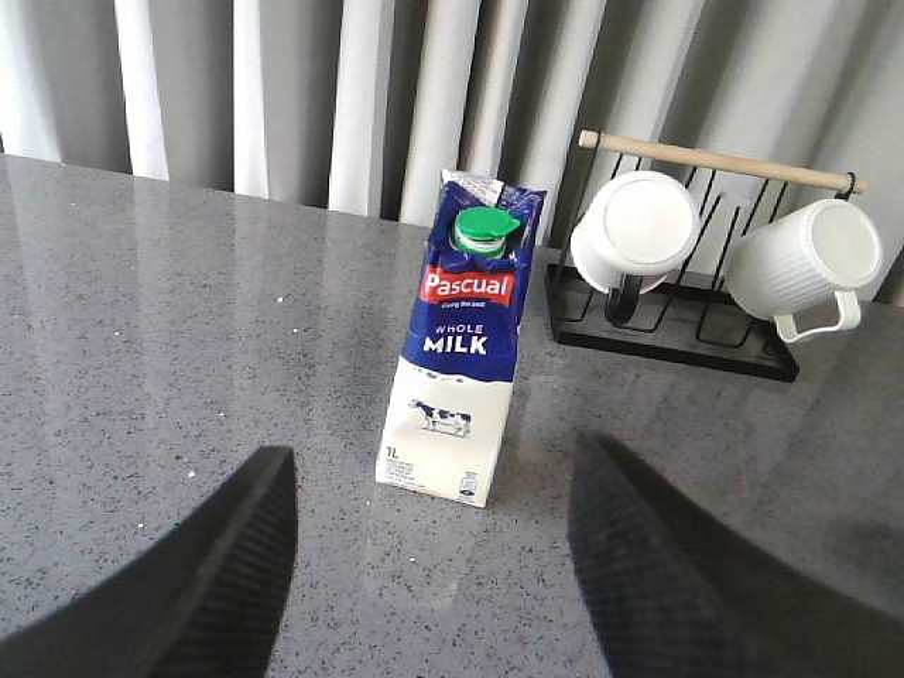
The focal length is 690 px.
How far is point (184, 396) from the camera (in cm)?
50.5
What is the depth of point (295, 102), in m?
0.747
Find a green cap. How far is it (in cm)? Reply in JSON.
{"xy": [482, 226], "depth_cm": 37.2}
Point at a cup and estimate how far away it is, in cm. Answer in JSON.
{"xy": [636, 233], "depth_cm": 55.4}
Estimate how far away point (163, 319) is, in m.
0.575
